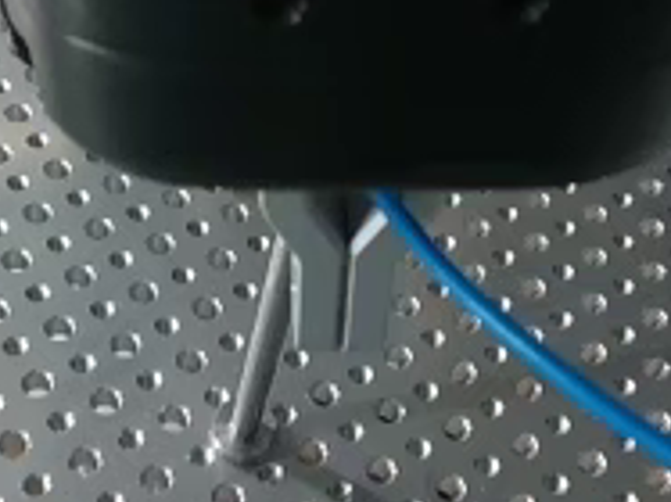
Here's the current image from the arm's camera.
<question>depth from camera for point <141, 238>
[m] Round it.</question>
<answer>0.34 m</answer>
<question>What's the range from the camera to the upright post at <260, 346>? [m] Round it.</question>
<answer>0.27 m</answer>
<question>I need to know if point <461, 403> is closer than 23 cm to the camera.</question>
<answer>no</answer>
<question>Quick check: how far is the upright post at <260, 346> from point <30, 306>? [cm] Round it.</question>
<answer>9 cm</answer>
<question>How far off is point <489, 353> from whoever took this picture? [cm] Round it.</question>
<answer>34 cm</answer>
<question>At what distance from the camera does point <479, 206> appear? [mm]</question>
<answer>379 mm</answer>
